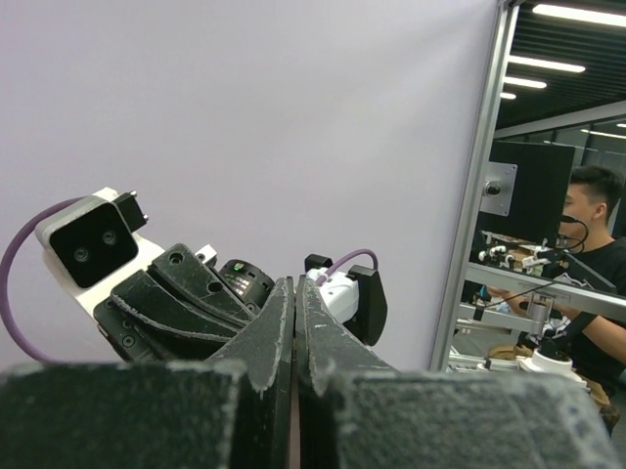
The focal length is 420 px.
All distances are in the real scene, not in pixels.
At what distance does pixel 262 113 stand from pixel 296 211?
20.0cm

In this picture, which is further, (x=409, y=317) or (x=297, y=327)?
(x=409, y=317)

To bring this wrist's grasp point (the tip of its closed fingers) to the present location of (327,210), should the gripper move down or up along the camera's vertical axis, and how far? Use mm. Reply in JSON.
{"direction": "up", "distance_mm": 66}

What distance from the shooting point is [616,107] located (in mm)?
4521

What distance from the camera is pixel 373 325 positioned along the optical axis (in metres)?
0.517

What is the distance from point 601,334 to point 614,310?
570 millimetres

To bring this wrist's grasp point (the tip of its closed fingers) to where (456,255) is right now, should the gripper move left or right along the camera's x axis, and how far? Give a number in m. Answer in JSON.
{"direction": "right", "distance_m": 0.288}

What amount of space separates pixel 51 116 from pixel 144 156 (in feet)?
0.647

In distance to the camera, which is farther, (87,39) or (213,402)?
(87,39)

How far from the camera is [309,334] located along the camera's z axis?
3.75 inches

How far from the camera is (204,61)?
2.617ft

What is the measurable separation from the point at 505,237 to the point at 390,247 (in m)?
0.304

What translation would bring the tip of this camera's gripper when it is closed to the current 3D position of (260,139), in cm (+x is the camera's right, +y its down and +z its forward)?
(-9.6, -20.4, 66.9)

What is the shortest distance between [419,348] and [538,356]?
775mm

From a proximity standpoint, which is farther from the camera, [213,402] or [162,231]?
[162,231]

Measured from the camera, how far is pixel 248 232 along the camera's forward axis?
84.2cm

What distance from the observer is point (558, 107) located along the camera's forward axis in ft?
16.194

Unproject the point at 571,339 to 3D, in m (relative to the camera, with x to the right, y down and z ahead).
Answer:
(0.853, 0.347, 1.406)

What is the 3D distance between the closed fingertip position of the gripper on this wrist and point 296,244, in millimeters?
697

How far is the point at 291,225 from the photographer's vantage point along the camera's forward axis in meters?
0.841

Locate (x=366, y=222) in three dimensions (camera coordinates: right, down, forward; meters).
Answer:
(0.105, -0.024, 0.841)

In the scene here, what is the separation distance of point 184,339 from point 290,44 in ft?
2.370

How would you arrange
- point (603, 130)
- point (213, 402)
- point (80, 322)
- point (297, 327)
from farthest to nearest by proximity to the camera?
point (603, 130)
point (80, 322)
point (297, 327)
point (213, 402)

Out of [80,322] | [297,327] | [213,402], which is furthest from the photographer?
[80,322]

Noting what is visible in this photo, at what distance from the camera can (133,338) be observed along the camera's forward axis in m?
0.217

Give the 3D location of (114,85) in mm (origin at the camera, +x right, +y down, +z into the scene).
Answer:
(-383, -288, 802)

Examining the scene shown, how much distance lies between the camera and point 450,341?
0.865 meters
